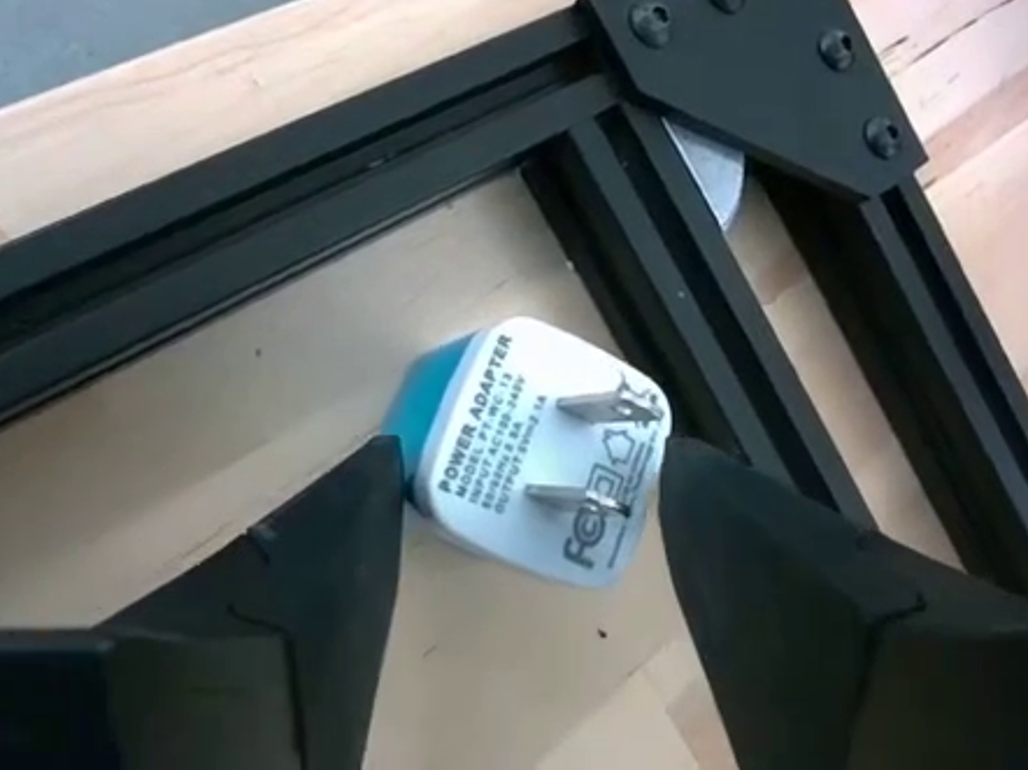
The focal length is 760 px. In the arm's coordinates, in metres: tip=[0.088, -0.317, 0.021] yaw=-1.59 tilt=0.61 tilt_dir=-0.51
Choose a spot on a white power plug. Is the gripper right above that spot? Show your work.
White power plug: pixel (533, 450)
Going straight down, the gripper lands at: (549, 475)
Error right in the picture ≈ -0.006 m
Error up in the picture ≈ 0.003 m
Picture right, in the arm's axes = (cos(yaw), sin(yaw)) = (cos(-1.59), sin(-1.59)) = (-0.019, -1.000)
Picture up, in the arm's axes = (-sin(yaw), cos(yaw)) = (1.000, -0.019)
Move = error right × picture right + error up × picture up = -0.006 × (-0.019, -1.000) + 0.003 × (1.000, -0.019) = (0.003, 0.006) m
Target = tip + move = (0.088, -0.317) + (0.003, 0.006) = (0.091, -0.311) m
Length of the move = √(0.003² + 0.006²) = 0.007 m
Lined up (within 0.02 m)? 0.007 < 0.02, so yes
